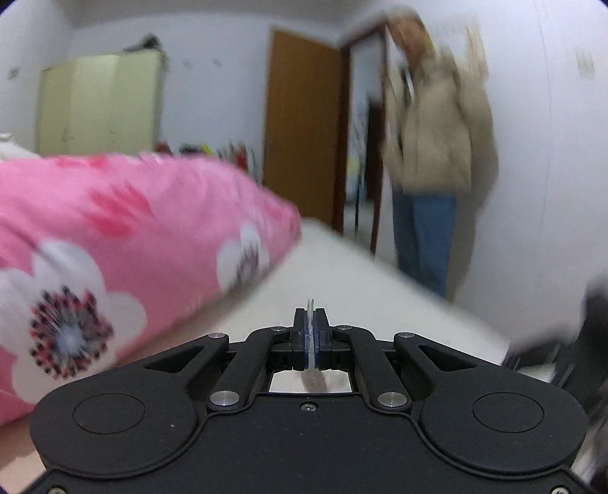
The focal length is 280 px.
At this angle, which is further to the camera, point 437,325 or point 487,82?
point 487,82

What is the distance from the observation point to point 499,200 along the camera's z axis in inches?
44.06

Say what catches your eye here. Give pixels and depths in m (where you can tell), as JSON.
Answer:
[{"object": "pale green wardrobe", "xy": [99, 103], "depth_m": 1.408}, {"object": "white shoelace", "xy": [312, 327]}, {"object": "brown door", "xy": [300, 125], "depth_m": 2.274}, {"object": "beige jacket", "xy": [433, 125], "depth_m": 0.999}]

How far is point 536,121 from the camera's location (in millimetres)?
846

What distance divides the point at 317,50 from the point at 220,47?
0.837 meters

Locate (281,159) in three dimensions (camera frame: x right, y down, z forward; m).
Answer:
(-0.252, -0.733, 2.319)

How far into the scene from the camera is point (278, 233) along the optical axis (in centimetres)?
89.8

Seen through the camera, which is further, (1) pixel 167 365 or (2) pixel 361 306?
(2) pixel 361 306

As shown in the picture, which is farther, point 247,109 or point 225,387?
point 247,109

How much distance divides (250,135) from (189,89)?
687 mm

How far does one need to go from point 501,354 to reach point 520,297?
83.4 cm

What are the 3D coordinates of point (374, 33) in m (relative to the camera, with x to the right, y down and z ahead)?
(0.516, -1.738, 1.797)

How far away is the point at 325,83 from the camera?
7.245 feet

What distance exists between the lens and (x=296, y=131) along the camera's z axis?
227.8 centimetres

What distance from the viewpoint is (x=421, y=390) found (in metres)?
0.068

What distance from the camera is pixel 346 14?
2056 millimetres

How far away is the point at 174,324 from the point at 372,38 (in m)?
2.513

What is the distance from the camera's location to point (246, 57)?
1.987 m
